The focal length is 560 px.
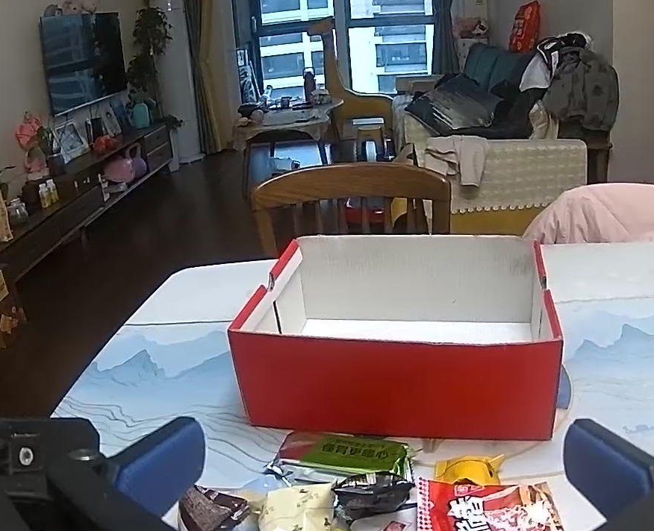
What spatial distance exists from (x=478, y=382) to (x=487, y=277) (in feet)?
0.69

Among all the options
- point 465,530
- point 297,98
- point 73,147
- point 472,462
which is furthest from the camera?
point 297,98

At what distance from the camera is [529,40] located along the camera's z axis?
3007mm

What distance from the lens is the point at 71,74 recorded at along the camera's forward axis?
3.49 metres

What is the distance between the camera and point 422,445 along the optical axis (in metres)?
0.46

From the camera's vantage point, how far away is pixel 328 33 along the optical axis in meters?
4.61

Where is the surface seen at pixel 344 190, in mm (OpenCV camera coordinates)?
(38, -168, 1238)

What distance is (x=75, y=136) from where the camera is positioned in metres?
3.58

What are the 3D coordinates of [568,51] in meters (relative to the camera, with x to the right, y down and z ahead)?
(1.020, -0.949, 2.123)

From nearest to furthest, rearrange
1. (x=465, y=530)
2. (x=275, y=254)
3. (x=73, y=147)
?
(x=465, y=530)
(x=275, y=254)
(x=73, y=147)

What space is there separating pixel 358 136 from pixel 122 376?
14.365 ft

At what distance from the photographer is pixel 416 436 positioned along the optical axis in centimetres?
46.6

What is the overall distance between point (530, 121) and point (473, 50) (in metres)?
2.54

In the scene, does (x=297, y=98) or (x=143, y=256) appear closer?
(x=143, y=256)

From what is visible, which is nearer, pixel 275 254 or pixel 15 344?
pixel 275 254

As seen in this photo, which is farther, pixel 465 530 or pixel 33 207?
pixel 33 207

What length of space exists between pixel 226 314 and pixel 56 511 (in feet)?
2.13

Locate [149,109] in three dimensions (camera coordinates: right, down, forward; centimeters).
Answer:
(-151.8, -132.2, 442.7)

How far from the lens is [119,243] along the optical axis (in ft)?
10.60

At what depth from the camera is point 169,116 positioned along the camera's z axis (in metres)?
4.66

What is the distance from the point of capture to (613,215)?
93.7 cm

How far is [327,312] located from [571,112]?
6.015ft

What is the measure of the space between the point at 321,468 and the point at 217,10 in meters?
5.08
